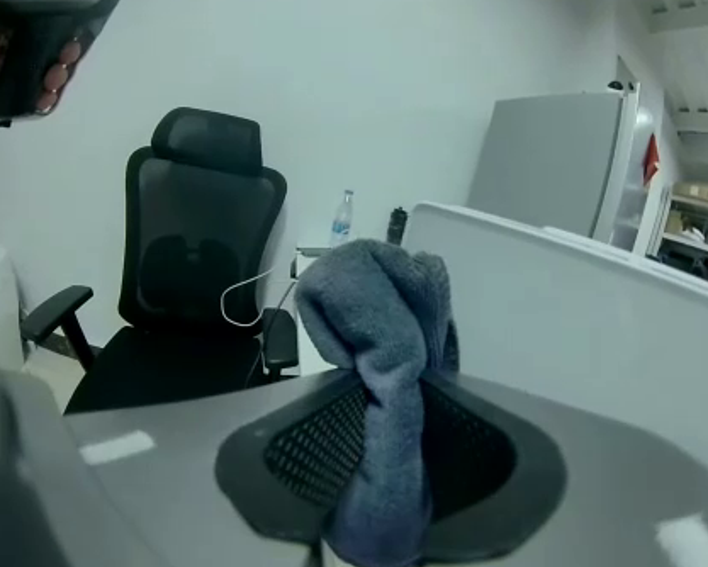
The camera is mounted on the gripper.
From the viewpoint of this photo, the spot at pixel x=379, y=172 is 0.910 m away.
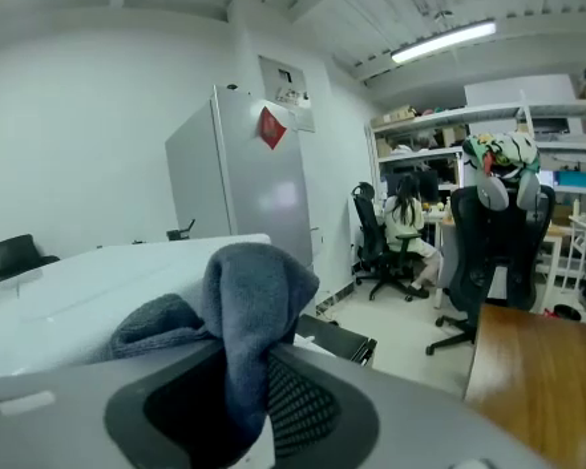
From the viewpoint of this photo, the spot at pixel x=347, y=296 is 2.038 m away.
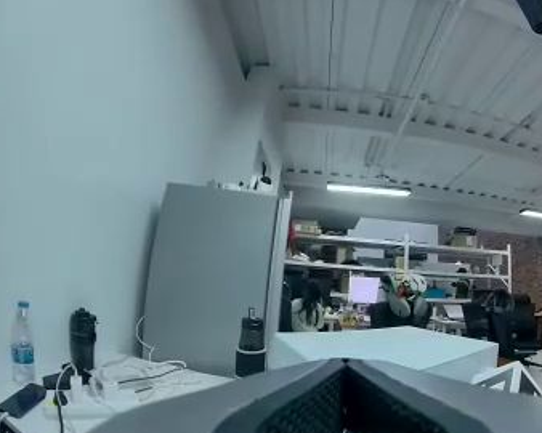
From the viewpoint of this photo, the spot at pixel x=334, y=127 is 2.423 m away.
